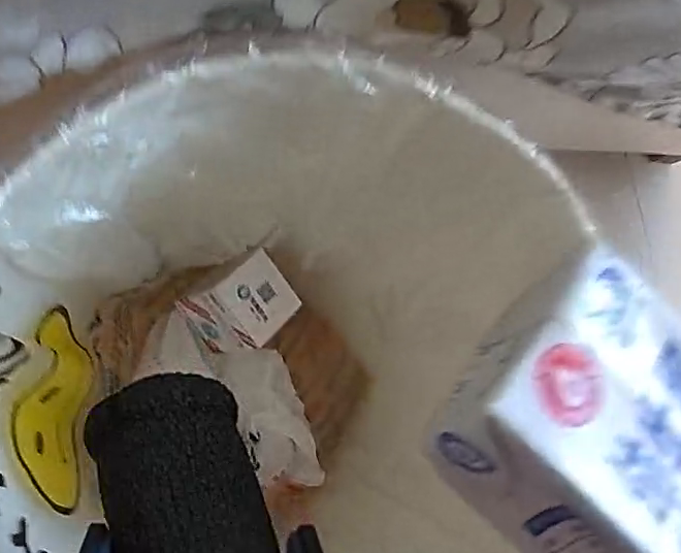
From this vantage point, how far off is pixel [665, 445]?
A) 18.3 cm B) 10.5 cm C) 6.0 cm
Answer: B
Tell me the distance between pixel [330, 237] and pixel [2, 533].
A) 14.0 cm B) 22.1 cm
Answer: B
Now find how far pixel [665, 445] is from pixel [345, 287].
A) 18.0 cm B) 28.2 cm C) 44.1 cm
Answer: B
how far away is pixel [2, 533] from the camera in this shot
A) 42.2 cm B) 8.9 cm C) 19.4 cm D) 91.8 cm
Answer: C
